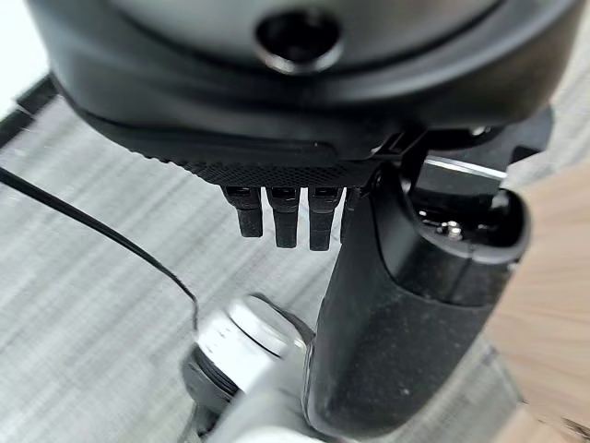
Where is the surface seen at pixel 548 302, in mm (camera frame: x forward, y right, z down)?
(369, 318, 93)

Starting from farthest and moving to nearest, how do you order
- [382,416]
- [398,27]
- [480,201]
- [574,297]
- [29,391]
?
[29,391] → [574,297] → [382,416] → [480,201] → [398,27]

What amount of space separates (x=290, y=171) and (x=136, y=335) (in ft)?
2.01

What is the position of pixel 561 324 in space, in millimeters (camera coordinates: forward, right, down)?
(364, 333, 122)

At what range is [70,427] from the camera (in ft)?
1.75

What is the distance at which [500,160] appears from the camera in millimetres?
59

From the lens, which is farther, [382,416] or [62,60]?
[382,416]

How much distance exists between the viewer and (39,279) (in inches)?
21.43

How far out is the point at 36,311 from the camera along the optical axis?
53.8 centimetres

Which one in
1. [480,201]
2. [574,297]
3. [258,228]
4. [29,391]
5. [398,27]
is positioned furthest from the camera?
[29,391]

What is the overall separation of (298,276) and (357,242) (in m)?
0.52

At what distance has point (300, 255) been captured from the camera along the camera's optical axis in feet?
1.93

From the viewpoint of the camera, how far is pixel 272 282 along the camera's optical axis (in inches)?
22.75

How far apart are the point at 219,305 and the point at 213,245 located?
0.12 m

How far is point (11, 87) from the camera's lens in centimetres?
54.8

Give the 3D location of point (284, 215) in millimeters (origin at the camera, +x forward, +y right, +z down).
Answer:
(159, -14, -9)

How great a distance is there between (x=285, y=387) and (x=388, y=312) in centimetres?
20.4

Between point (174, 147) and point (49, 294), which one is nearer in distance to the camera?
point (174, 147)

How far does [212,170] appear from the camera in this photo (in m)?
0.08

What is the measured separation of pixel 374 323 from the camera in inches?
2.68

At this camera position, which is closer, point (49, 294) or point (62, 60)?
point (62, 60)

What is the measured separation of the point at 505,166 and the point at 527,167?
2.490ft

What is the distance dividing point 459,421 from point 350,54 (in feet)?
2.48
